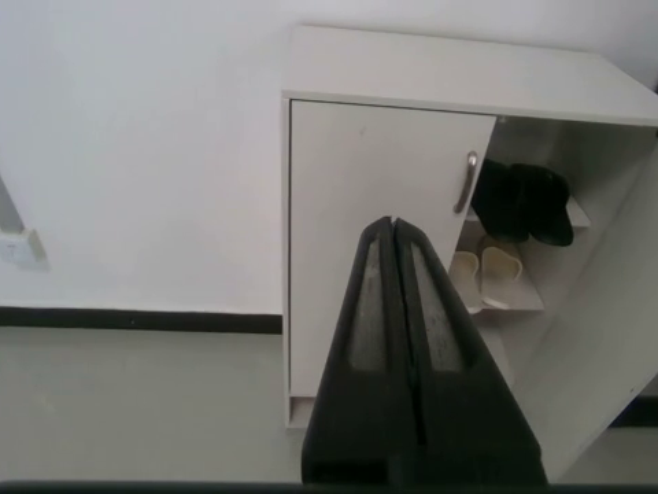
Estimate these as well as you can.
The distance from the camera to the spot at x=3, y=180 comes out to 86.3 centimetres.
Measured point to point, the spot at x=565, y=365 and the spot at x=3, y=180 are 107.6 centimetres apart.
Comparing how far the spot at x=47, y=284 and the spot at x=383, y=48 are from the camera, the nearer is the spot at x=383, y=48.
